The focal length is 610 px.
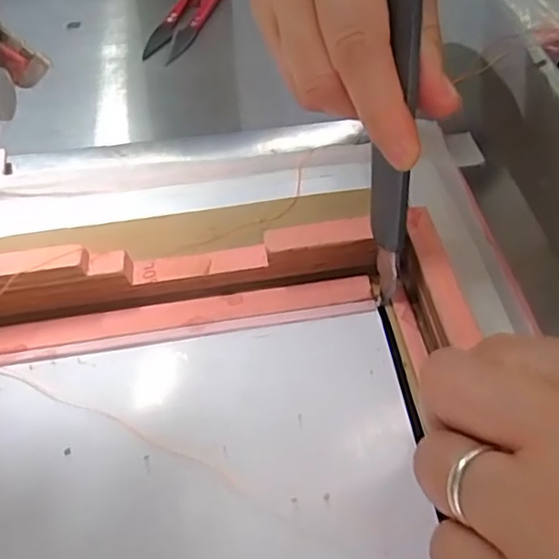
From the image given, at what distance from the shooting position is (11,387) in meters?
0.23

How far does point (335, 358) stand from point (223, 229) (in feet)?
0.26

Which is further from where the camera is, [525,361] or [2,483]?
[2,483]

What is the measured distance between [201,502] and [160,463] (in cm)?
1.9

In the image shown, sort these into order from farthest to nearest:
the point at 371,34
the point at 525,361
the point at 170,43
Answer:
the point at 170,43
the point at 371,34
the point at 525,361

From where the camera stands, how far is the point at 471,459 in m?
0.15

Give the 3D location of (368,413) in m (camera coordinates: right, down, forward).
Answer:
(0.031, 0.046, 0.217)

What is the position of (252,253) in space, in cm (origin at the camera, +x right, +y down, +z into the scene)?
(-1.1, -1.1, 24.6)

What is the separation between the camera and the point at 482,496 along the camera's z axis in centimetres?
14.4

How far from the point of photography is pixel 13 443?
0.713 feet

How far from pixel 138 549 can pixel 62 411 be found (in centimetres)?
5.5

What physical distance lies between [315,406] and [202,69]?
0.24 m

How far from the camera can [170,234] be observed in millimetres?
268

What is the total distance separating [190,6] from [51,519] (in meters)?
0.33

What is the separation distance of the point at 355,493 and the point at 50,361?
12.0 centimetres

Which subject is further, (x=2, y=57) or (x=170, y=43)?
(x=170, y=43)

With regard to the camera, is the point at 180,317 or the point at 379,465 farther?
the point at 180,317

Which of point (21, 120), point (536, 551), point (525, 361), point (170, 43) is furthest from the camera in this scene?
point (21, 120)

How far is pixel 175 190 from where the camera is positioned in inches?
11.37

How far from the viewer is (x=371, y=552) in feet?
0.64

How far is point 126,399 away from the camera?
0.22 m

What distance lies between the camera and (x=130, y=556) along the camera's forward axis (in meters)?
0.20

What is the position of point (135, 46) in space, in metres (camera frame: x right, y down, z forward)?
(-0.091, -0.147, 0.379)
